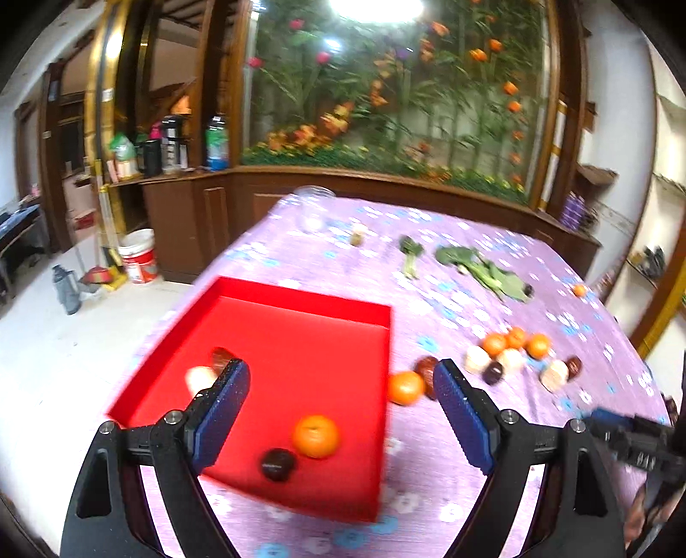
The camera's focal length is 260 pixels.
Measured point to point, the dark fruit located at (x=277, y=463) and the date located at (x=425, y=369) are 163 mm apart.
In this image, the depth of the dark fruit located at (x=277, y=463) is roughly 158 mm.
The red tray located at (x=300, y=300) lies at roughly 326 mm from the camera.
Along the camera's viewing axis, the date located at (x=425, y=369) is 244 mm out.
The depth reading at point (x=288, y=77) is 1054 mm.
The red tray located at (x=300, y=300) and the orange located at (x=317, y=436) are 182 mm apart.
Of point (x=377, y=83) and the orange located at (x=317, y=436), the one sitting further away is point (x=377, y=83).
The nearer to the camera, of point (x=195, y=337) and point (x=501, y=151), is point (x=195, y=337).
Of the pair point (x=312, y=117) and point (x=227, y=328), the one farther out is point (x=312, y=117).
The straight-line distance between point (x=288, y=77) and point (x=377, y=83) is 474 mm.
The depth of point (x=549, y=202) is 1294 mm.
